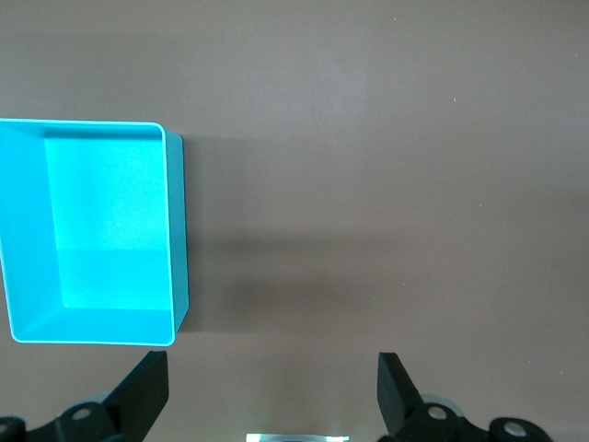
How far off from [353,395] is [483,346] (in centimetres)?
24.7

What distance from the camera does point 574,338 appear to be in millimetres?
625

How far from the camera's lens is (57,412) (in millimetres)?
657

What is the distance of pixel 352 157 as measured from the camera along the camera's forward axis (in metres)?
0.564

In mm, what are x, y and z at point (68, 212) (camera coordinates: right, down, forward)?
(-370, -21, 573)

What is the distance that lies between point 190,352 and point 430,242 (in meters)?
0.457

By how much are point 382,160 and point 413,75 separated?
13.4 centimetres

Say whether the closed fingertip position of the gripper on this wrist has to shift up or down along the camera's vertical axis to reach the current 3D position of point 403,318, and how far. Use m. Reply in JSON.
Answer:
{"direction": "down", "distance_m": 0.099}

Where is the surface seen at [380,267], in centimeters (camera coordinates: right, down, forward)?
(13.9, 7.1, 59.9)

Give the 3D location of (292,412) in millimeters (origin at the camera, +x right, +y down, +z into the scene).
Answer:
(-10, 347, 655)

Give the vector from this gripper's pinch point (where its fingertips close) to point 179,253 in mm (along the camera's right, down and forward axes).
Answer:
(-170, -19, 378)

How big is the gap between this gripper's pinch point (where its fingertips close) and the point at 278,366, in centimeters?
51.0

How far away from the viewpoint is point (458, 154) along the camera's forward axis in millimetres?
562

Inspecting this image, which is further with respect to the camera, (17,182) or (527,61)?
(527,61)

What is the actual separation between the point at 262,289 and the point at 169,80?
0.363 meters

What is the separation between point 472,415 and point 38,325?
0.758m

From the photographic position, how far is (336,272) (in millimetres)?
601

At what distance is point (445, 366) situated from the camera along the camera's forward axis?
2.087ft

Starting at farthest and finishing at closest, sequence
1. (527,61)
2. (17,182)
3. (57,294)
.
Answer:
(57,294) > (527,61) > (17,182)

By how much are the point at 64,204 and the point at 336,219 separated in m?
0.439

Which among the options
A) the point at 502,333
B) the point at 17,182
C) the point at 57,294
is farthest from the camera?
the point at 502,333

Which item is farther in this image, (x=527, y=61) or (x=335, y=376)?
(x=335, y=376)

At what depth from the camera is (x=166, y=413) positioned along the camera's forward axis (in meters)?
0.656

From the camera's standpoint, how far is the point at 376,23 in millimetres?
524

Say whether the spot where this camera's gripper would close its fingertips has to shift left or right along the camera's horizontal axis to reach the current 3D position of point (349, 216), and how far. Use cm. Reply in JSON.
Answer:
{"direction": "right", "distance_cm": 9.5}

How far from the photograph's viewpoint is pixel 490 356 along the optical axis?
2.074 ft

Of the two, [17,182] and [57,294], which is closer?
[17,182]
